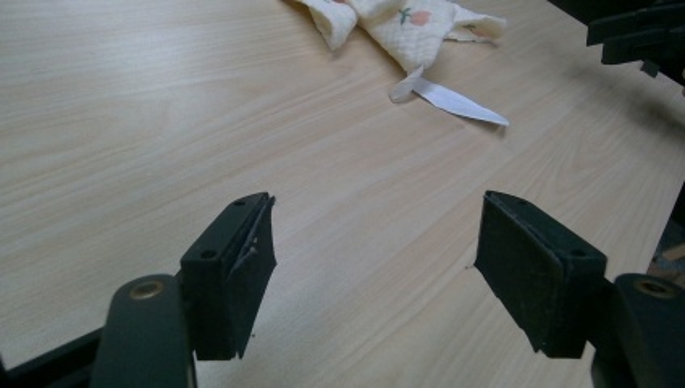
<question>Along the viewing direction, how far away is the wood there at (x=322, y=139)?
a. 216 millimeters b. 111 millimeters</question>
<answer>a</answer>
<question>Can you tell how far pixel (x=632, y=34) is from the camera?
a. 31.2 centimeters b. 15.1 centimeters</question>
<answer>a</answer>
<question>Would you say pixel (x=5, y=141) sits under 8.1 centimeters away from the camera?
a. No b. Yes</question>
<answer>a</answer>
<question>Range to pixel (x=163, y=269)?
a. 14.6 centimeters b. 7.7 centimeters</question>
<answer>a</answer>
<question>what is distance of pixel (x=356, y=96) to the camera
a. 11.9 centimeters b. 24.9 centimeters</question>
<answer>b</answer>
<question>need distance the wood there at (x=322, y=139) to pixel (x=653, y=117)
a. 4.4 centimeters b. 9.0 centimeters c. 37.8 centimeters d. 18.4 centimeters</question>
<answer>c</answer>
